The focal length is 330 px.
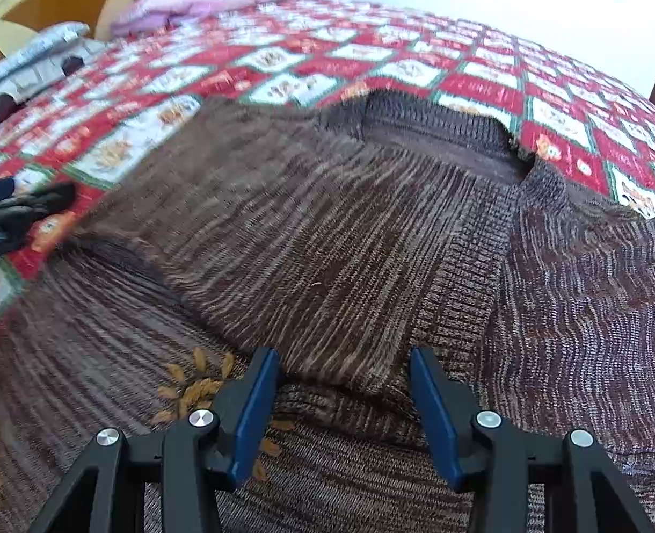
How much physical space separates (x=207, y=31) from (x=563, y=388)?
85.3 centimetres

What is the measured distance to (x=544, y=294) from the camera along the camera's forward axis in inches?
5.06

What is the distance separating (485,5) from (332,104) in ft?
6.342

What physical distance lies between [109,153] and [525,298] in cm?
33.4

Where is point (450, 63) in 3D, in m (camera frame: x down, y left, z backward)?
(-0.286, -0.168, -0.376)

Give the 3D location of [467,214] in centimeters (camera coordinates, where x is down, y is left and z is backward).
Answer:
(-2.7, -7.1, -15.6)

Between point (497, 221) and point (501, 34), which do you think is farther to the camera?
point (501, 34)

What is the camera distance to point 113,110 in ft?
1.010

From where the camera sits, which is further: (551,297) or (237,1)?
(237,1)

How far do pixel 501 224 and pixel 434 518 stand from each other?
0.138 m

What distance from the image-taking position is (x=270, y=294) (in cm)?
13.0

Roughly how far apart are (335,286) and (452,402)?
0.067 meters

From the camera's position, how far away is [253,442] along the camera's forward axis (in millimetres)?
75

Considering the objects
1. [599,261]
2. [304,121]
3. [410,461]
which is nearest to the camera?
[410,461]

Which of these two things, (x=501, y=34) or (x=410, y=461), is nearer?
(x=410, y=461)

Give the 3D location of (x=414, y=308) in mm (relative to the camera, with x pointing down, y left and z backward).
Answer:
(16, -33, -123)

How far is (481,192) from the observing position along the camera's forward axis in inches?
6.54

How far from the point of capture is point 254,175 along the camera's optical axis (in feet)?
0.619

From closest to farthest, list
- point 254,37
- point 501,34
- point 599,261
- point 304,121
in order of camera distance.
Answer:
1. point 599,261
2. point 304,121
3. point 254,37
4. point 501,34

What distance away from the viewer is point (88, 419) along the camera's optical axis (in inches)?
3.94

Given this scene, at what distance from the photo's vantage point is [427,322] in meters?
0.119

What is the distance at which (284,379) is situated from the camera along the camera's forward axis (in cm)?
11.0

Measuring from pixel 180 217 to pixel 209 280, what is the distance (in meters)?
0.052
